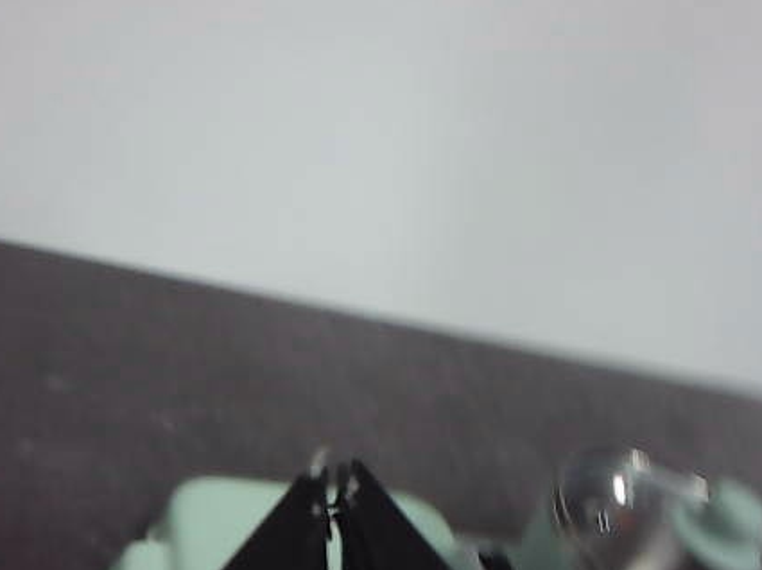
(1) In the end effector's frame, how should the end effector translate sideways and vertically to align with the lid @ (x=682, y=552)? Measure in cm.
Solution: right by 17.9 centimeters, then down by 20.2 centimeters
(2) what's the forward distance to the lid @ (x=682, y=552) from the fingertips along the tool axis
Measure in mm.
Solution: approx. 245 millimeters
